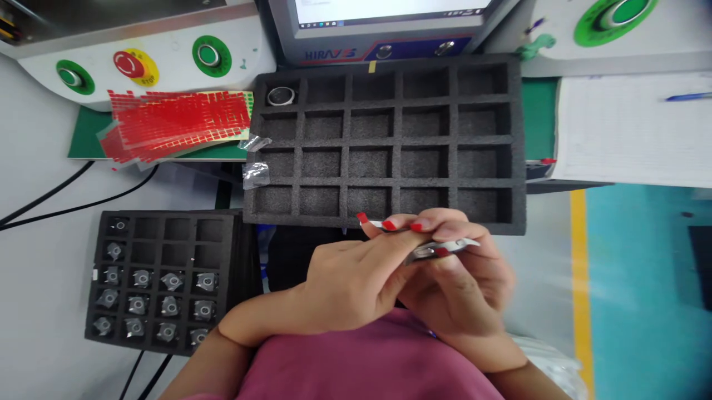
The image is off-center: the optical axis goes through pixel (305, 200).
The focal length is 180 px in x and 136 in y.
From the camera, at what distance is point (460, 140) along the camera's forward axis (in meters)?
0.228

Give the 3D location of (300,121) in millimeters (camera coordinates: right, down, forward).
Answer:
(-8, -153, 259)

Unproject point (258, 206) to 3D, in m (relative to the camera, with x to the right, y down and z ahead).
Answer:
(-0.075, 0.013, 0.278)

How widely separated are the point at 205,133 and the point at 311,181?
8.26 inches

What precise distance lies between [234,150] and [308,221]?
216 millimetres

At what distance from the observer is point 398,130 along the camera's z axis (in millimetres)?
239

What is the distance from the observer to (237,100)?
0.291 meters

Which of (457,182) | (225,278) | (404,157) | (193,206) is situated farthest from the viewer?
(193,206)

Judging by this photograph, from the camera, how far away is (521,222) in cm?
21.6

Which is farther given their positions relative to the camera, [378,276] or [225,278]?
[225,278]

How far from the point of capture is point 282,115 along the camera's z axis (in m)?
0.269

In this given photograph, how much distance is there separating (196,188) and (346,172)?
2.366 feet

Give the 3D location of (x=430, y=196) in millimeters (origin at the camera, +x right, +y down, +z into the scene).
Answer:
(170, -7, 244)

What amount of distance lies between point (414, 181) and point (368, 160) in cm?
7.3

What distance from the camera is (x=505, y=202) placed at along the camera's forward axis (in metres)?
0.222

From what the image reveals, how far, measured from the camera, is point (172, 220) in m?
0.370

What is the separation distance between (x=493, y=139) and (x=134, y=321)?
74.5cm

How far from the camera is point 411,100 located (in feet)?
0.789

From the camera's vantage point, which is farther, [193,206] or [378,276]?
[193,206]

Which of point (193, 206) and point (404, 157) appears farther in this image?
point (193, 206)

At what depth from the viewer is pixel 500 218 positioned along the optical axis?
0.227 metres

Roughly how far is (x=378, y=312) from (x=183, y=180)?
803 millimetres

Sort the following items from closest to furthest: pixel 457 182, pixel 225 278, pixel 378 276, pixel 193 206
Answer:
pixel 378 276 < pixel 457 182 < pixel 225 278 < pixel 193 206
